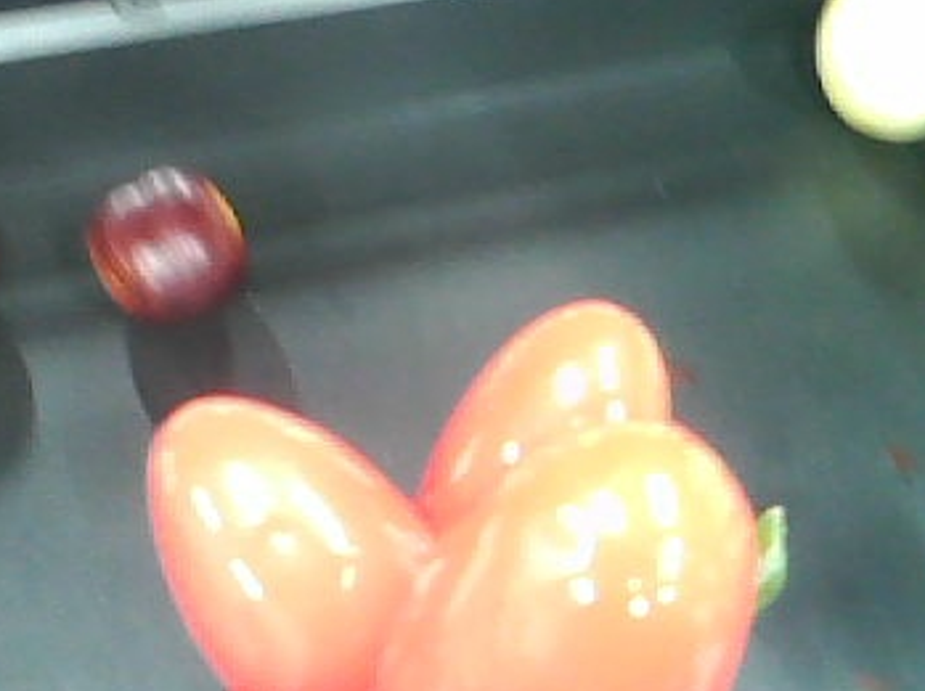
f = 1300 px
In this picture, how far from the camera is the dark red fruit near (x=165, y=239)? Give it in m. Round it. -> 0.54 m
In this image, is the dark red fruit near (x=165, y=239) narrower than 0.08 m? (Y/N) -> Y
